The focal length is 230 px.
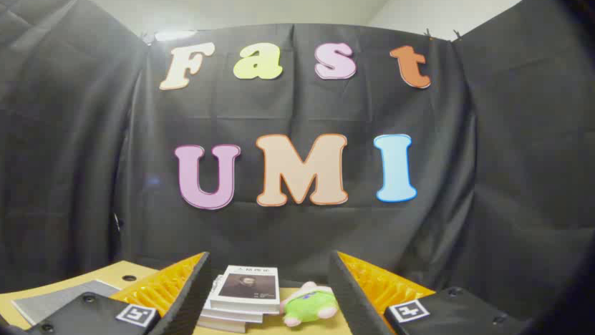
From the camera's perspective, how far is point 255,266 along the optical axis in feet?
2.938

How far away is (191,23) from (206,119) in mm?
1082

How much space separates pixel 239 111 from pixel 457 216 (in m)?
1.107

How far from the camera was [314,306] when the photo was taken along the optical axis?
18.52 inches

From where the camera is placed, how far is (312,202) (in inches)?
36.09

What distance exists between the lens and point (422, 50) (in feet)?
3.298

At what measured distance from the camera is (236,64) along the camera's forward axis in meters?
1.020

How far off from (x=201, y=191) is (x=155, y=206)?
25.7 centimetres

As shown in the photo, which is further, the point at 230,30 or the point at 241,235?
the point at 230,30

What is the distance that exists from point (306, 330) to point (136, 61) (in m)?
1.611

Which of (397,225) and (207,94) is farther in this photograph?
(207,94)

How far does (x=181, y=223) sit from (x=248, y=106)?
26.48 inches

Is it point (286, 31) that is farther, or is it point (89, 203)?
point (286, 31)

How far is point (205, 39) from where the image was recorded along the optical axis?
1072mm

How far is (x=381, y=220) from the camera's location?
883mm

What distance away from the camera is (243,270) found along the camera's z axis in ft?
2.105

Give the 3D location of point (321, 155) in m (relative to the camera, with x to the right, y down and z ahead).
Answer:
(0.095, -0.054, 0.936)

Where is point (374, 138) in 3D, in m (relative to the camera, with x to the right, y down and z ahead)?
(0.325, -0.137, 0.940)

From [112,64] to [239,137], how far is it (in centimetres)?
85.8

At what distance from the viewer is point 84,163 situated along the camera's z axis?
72.3cm

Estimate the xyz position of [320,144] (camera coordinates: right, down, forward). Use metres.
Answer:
(0.093, -0.104, 0.942)
